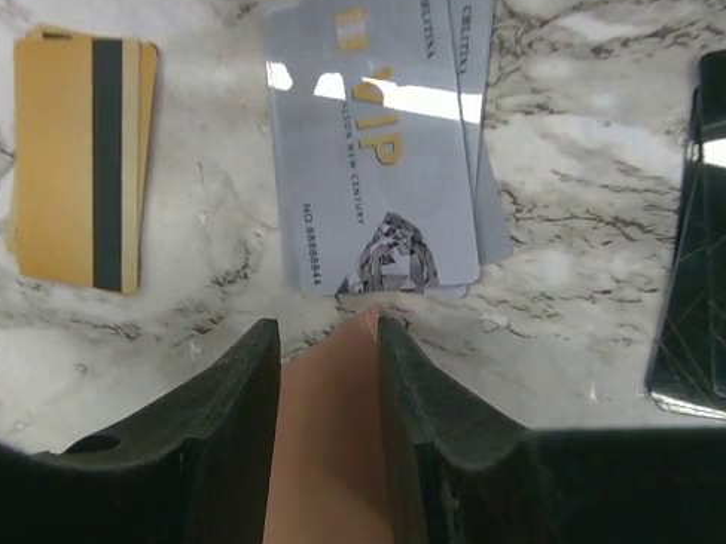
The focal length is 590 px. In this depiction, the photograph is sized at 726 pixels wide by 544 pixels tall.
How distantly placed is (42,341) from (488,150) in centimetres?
18.1

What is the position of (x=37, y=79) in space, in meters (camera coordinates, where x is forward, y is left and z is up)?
(0.200, 0.115, 0.068)

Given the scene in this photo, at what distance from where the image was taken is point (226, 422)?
83 millimetres

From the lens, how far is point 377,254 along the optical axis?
0.17 meters

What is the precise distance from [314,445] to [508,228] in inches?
3.36

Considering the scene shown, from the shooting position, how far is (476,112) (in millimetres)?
159

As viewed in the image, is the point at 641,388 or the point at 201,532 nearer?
the point at 201,532

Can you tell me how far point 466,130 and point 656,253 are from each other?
0.195ft

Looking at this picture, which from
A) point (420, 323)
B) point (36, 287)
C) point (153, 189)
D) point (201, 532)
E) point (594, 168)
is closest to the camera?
point (201, 532)

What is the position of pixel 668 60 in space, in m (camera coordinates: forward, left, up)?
(0.144, -0.076, 0.053)

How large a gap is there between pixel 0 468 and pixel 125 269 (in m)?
0.18

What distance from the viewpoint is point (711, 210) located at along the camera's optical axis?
14.4 cm

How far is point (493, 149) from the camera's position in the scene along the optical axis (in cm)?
16.1

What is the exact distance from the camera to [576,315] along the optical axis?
0.16m

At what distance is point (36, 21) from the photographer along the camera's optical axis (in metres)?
0.20

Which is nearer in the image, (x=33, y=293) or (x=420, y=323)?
(x=420, y=323)

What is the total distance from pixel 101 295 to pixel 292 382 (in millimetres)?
82

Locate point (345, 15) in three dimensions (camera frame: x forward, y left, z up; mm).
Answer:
(163, 5, 73)

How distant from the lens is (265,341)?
124 millimetres

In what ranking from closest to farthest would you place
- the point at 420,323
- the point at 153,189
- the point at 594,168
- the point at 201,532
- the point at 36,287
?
1. the point at 201,532
2. the point at 594,168
3. the point at 420,323
4. the point at 153,189
5. the point at 36,287

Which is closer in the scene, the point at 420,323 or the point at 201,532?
the point at 201,532

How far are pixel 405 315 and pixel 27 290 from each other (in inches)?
5.87

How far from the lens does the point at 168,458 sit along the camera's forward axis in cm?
6.5
